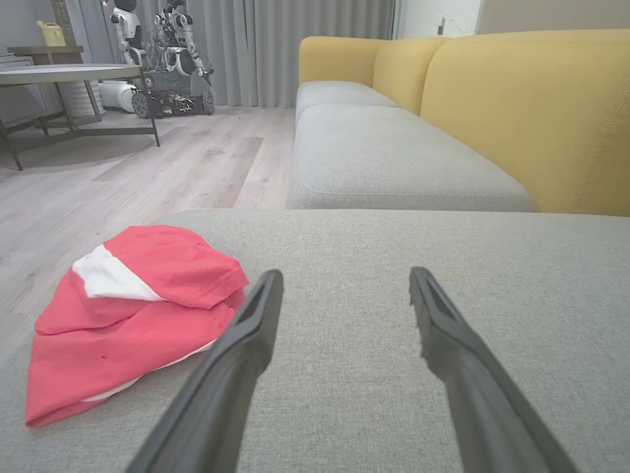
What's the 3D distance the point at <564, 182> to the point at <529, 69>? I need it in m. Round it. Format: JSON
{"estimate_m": 0.33}

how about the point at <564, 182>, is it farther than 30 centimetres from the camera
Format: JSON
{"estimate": true}

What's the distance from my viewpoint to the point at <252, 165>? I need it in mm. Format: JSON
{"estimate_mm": 1850}

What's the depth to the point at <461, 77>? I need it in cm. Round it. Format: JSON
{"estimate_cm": 116}

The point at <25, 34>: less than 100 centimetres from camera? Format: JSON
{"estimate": false}

